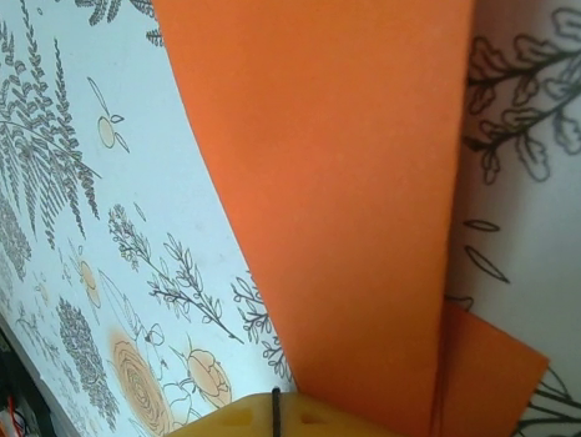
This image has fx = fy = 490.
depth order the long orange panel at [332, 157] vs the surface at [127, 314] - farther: The surface at [127, 314]
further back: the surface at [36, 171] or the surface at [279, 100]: The surface at [36, 171]
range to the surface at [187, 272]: 4 inches
